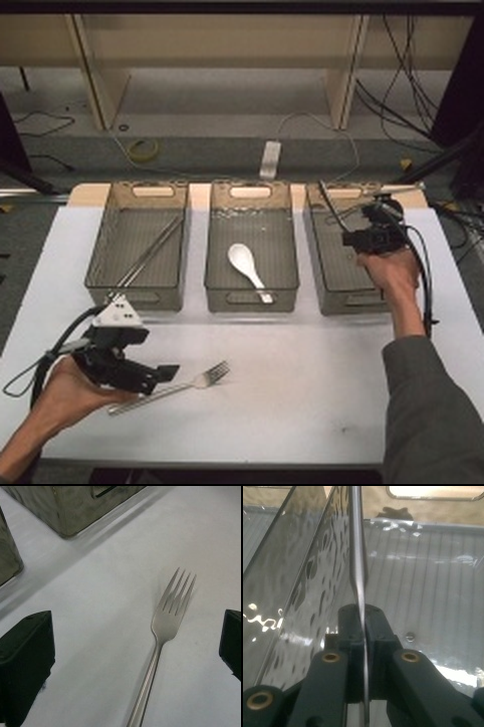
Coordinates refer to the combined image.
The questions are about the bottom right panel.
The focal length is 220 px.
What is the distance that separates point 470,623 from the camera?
0.631ft

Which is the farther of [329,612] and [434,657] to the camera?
[329,612]

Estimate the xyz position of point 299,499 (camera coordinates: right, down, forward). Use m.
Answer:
(-0.056, -0.093, 0.184)

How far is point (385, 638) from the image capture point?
0.078m

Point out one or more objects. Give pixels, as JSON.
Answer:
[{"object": "knife", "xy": [359, 561]}]

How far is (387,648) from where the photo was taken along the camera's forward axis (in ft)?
0.253

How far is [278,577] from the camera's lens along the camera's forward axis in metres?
0.178

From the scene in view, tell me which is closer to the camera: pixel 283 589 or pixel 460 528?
pixel 283 589

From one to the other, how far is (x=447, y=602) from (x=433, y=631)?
30 mm

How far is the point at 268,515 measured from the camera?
26.9 cm

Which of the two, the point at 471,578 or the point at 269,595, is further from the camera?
the point at 471,578

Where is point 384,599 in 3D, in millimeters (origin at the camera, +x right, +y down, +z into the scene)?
(18, -6, 208)

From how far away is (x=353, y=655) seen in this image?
75mm

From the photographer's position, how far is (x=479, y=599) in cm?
20.0

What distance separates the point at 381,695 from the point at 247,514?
0.296m

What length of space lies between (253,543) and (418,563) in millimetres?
192

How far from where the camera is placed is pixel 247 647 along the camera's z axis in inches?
6.13
